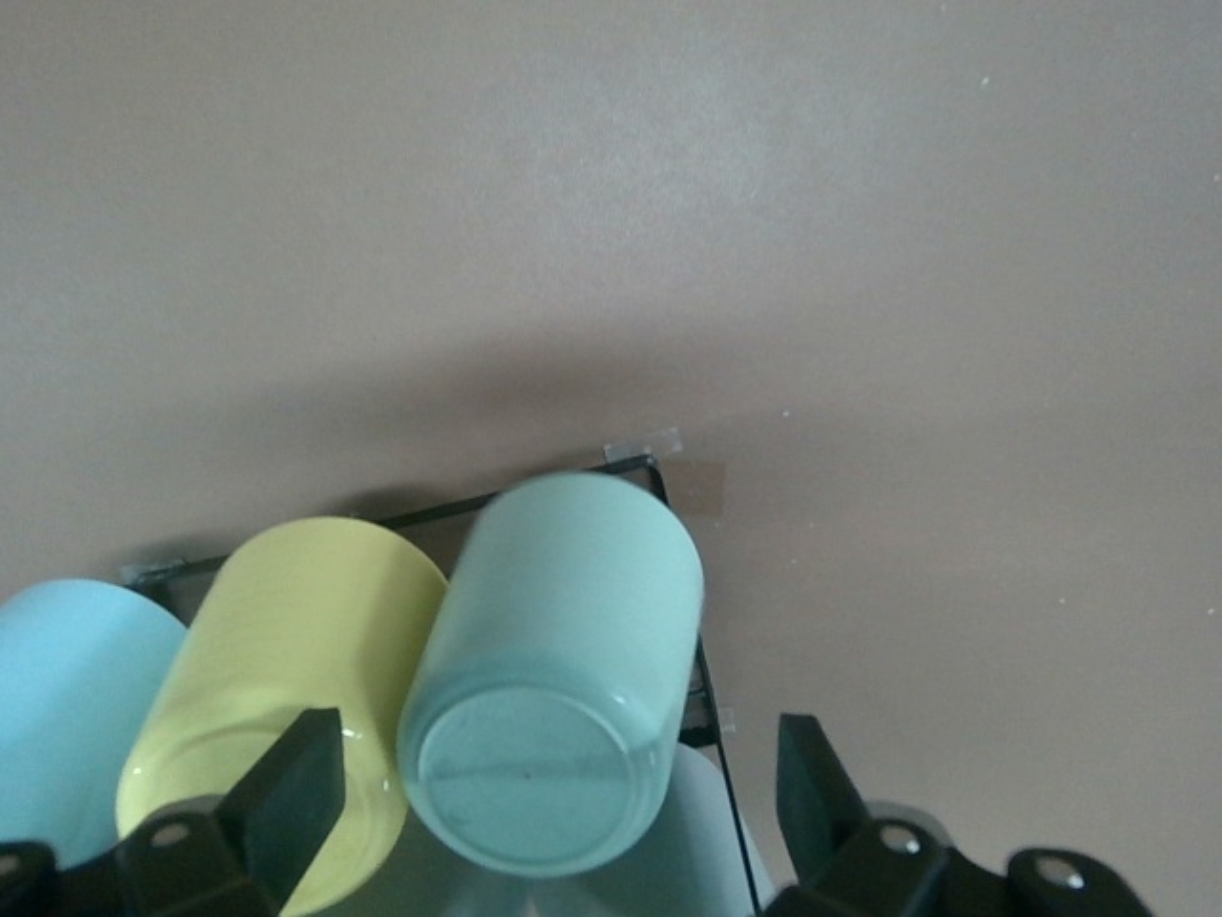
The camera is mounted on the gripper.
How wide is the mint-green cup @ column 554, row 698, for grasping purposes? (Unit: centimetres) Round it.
6 cm
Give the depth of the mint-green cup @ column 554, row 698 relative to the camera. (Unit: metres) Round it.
0.15 m
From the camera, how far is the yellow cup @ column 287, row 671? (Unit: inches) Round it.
7 in
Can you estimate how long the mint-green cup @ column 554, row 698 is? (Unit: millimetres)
100 mm
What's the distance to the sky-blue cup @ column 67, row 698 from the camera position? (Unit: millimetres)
186 mm
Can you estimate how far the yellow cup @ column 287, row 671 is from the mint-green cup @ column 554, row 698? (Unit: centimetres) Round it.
6 cm
